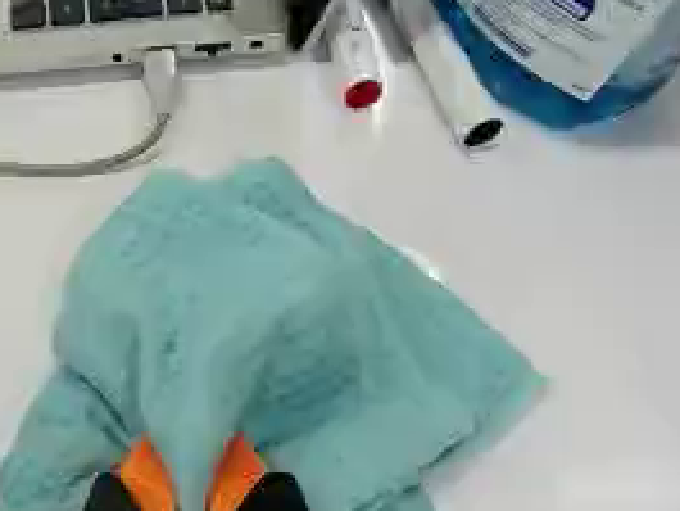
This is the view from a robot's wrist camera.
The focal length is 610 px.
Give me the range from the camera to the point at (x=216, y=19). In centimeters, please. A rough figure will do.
30 centimeters
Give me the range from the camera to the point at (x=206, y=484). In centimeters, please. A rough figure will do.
14 centimeters
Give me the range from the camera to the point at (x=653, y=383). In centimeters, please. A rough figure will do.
26 centimeters
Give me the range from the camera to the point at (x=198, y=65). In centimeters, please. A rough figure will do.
30 centimeters
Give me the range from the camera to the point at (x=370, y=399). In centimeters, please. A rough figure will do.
21 centimeters
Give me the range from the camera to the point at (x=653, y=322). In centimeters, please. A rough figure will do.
27 centimeters
